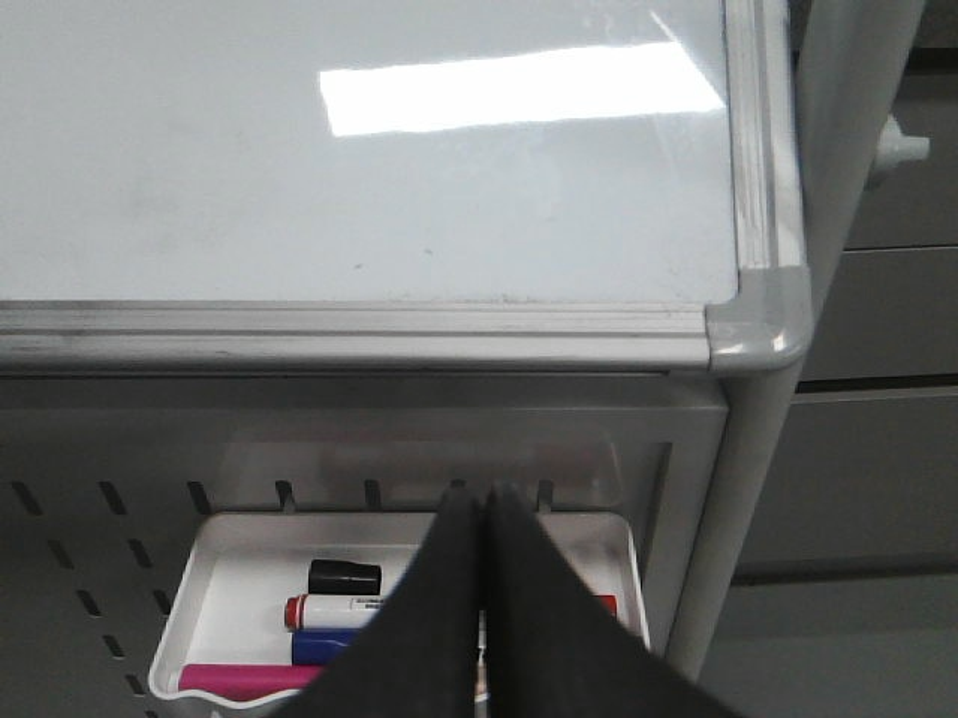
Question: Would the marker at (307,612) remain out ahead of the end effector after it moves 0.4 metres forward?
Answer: no

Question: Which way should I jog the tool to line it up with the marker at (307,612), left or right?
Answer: That's left.

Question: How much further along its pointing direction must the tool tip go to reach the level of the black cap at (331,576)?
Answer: Roughly 18.1 centimetres ahead of the tips.

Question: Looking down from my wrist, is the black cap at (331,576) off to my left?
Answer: yes

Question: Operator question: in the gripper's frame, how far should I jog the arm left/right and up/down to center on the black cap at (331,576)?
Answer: Go 6.9 centimetres to the left and 14.8 centimetres down.

